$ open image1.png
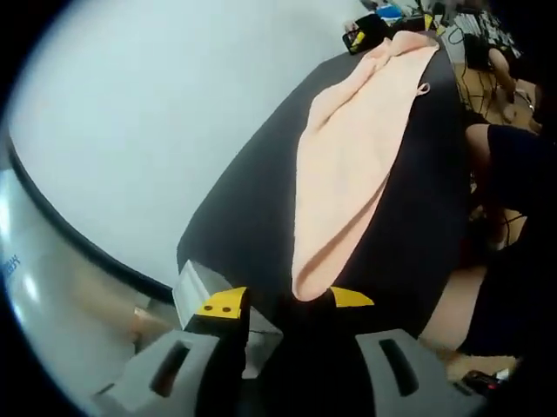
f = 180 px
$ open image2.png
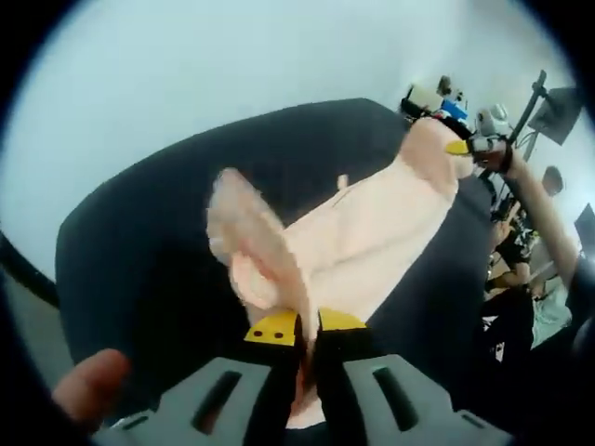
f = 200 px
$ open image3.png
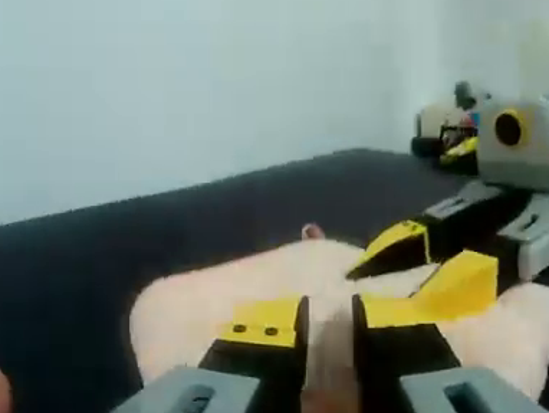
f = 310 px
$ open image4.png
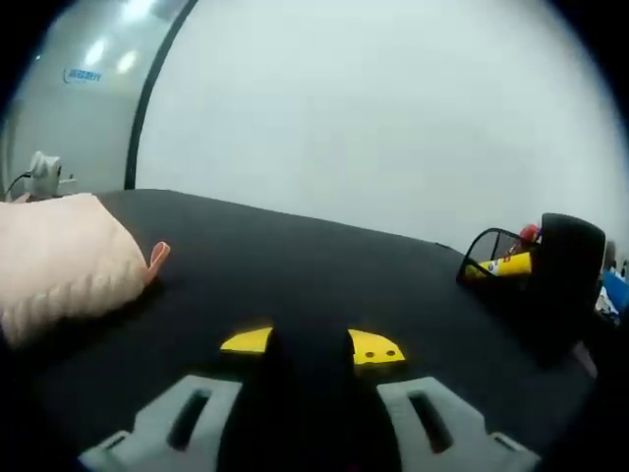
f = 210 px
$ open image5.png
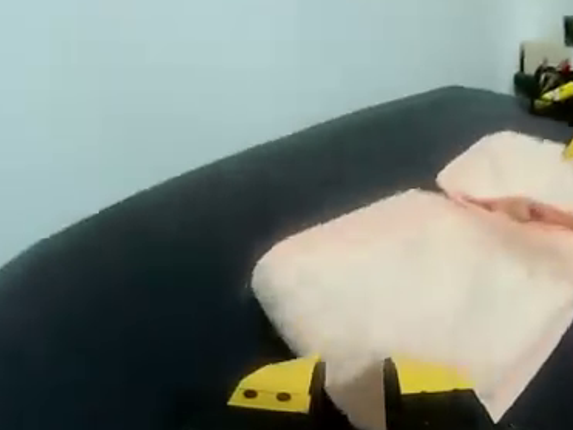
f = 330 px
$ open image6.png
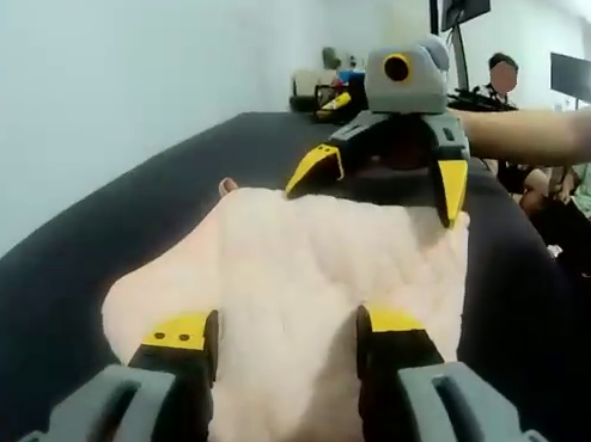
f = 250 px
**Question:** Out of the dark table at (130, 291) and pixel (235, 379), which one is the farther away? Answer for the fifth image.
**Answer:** dark table at (130, 291)

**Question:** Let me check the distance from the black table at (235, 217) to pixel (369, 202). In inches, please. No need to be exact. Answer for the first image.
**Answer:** 11

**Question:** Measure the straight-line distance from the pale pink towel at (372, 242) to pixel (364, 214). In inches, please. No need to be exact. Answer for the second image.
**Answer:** 2

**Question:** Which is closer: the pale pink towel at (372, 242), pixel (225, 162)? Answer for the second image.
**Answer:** pale pink towel at (372, 242)

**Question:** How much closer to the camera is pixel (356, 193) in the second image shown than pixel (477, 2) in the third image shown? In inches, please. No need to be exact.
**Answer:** 30

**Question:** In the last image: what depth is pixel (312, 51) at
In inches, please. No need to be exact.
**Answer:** 47

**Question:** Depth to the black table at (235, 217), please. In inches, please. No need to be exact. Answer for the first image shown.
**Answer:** 15

